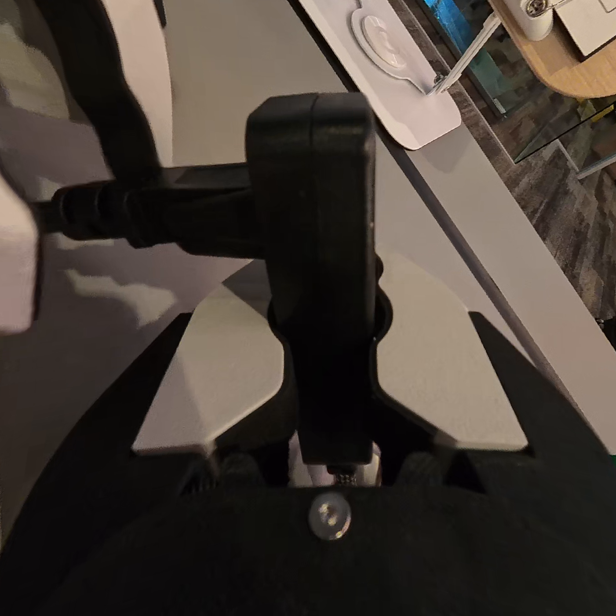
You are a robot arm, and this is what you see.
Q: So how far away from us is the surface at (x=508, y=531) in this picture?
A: 2.0 inches
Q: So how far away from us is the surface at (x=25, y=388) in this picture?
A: 5.6 inches
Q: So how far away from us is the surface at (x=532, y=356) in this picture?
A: 13.0 inches
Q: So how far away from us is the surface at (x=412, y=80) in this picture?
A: 13.8 inches
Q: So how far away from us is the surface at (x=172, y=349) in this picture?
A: 3.4 inches
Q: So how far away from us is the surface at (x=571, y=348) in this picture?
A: 14.9 inches
